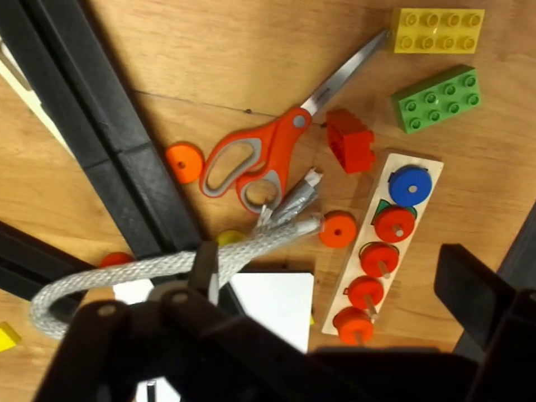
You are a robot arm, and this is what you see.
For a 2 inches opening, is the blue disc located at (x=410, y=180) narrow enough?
Yes.
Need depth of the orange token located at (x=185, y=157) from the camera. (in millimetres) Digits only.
353
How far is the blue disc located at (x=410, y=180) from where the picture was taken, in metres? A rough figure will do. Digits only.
0.36
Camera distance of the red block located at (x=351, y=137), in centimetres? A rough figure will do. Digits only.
30
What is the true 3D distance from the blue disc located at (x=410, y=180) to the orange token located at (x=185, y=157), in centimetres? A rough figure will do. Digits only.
20
